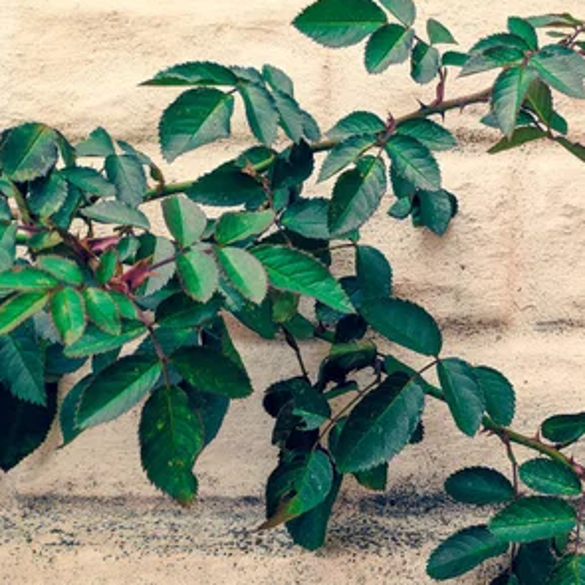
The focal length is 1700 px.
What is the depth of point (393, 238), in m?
0.900
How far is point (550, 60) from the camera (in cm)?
75.8
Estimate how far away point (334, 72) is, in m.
0.895
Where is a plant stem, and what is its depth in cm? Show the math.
Position in the image: (334, 143)
Opposite edges: (143, 199), (488, 92)
Apparent size = √((488 − 143)² + (199 − 92)²) = 361 px
Real size ≈ 17.1 cm
Distance from the camera = focal length × real size / apparent size = 1700 × 17.1 / 361 = 80.5 cm
